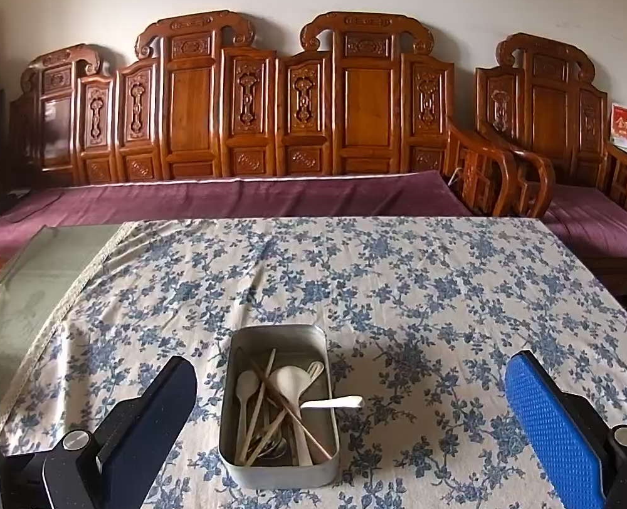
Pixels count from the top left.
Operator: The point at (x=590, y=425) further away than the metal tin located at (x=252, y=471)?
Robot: No.
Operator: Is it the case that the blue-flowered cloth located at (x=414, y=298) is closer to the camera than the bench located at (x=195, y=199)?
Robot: Yes.
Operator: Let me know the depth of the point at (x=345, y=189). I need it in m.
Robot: About 1.333 meters.
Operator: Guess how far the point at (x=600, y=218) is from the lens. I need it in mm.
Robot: About 1096 millimeters.
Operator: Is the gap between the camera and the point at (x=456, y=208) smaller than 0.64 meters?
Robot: No.
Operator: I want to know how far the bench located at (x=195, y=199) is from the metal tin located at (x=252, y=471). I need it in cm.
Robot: About 110.8 centimeters.
